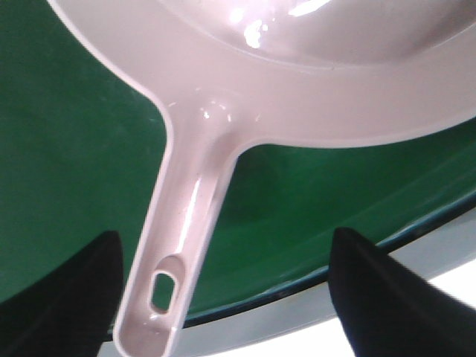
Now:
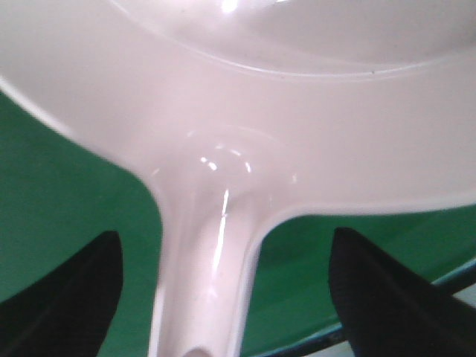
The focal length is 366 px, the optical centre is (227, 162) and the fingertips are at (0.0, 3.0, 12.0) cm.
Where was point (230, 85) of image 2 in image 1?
[229, 61]
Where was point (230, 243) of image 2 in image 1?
[210, 170]
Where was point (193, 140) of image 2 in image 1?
[198, 94]
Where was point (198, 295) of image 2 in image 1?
[181, 211]
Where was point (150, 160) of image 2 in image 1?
[169, 97]
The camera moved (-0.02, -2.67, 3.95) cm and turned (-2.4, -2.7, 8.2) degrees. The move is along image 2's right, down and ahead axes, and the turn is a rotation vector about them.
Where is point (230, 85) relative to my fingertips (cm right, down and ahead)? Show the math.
Match in image 1: (229, 61)
Lens distortion: small
With the camera's turn undone = (229, 61) rotated by (2.4, 2.7, -8.2) degrees = (231, 44)
Disparity in y = 44 - 85 = -41 px
Pixels from centre = 44 - 162 = -118 px
Depth = (focal length × move down - pixels from centre × move ahead) / disparity = (366 × (-2.67) - (-118) × 3.95) / (-41) = (-977.22 - (-466.1)) / (-41) = -511.12 / (-41) = 12.5 cm
Right of the camera = (x - centre x) × depth / focal length = (230 - 227) × 12.5 / 366 = 0.1 cm
Down from the camera = (y - centre y) × depth / focal length = (85 - 162) × 12.5 / 366 = -2.6 cm
From the fingertips = (right, down, depth) - fingertips = (0.1, -2.6, 12.5) - (0.0, 3.0, 12.0) = (0.1, -5.6, 0.5) cm
Would the fingertips close on that exact spot? no
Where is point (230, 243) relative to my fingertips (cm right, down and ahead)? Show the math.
Match in image 1: (210, 170)
Lens distortion: small
With the camera's turn undone = (210, 170) rotated by (2.4, 2.7, -8.2) degrees = (227, 156)
Disparity in y = 156 - 243 = -87 px
Pixels from centre = 156 - 162 = -6 px
Depth = (focal length × move down - pixels from centre × move ahead) / disparity = (366 × (-2.67) - (-6) × 3.95) / (-87) = (-977.22 - (-23.7)) / (-87) = -953.52 / (-87) = 11.0 cm
Right of the camera = (x - centre x) × depth / focal length = (230 - 227) × 11.0 / 366 = 0.1 cm
Down from the camera = (y - centre y) × depth / focal length = (243 - 162) × 11.0 / 366 = 2.4 cm
From the fingertips = (right, down, depth) - fingertips = (0.1, 2.4, 11.0) - (0.0, 3.0, 12.0) = (0.1, -0.6, -1.0) cm
Would the fingertips close on that exact spot? yes
